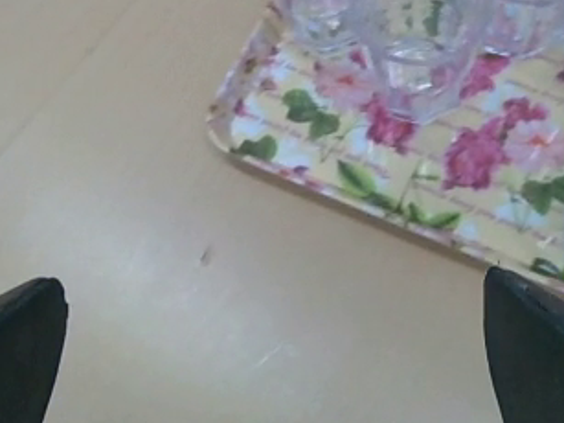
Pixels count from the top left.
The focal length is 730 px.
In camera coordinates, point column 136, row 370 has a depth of 355mm.
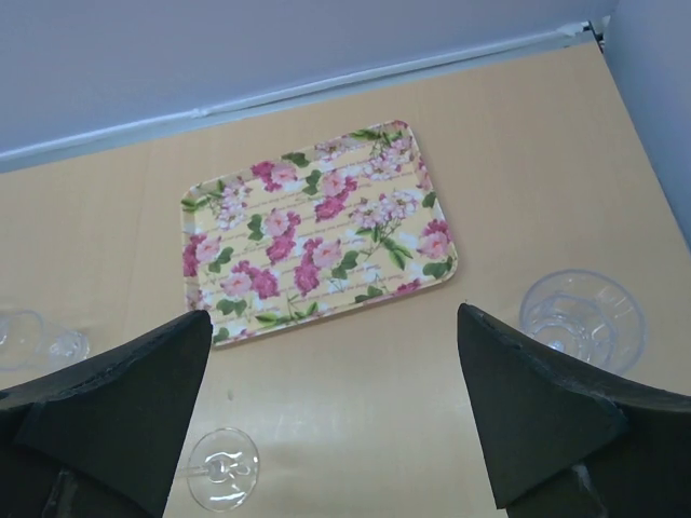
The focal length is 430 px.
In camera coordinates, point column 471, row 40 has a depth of 543mm.
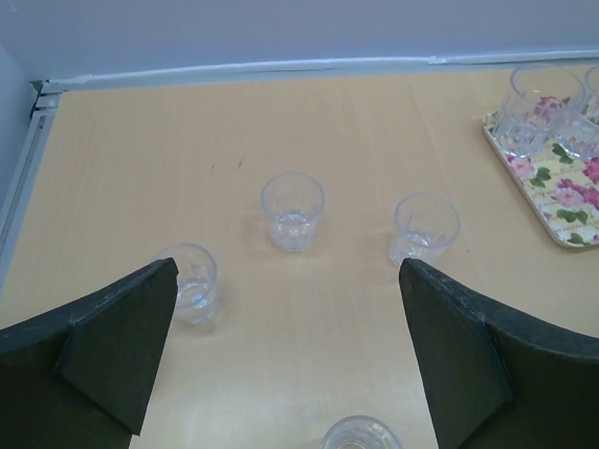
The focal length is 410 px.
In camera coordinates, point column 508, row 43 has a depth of 635mm.
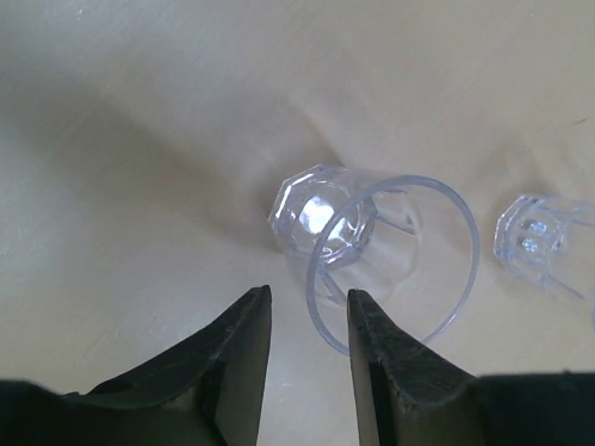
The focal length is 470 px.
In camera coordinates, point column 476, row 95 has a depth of 223mm.
